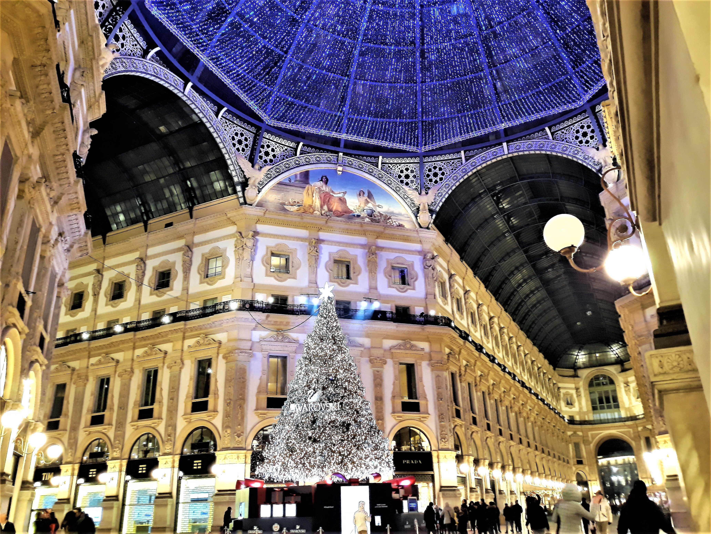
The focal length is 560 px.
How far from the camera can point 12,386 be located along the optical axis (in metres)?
13.9

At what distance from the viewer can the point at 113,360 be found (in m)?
31.0

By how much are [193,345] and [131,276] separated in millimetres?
7423

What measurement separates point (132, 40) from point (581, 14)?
73.5 feet

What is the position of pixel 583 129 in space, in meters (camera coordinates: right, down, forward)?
(13.05, -7.84, 32.25)

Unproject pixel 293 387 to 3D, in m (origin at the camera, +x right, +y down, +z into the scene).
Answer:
(-2.52, 4.85, 22.78)

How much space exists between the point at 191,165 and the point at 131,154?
3.65 meters

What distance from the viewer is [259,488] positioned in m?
22.8

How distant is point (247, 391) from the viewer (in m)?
27.5

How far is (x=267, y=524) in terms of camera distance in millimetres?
19828

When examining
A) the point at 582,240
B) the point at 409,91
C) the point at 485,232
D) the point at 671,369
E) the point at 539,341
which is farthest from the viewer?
the point at 539,341

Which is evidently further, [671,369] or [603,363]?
[603,363]

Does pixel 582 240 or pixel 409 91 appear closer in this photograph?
pixel 582 240

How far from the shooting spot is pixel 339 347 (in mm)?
22844

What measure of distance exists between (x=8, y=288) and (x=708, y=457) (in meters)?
13.3

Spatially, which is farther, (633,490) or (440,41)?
(440,41)

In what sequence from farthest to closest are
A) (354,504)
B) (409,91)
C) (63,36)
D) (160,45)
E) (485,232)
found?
(485,232), (409,91), (160,45), (354,504), (63,36)

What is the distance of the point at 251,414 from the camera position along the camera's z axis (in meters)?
27.1

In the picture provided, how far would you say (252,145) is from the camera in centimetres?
3250

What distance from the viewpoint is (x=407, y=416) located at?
28938 mm

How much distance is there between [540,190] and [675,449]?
34.7m

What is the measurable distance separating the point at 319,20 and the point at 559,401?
2278 inches

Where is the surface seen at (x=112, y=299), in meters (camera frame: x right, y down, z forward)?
(-14.47, 1.93, 33.59)
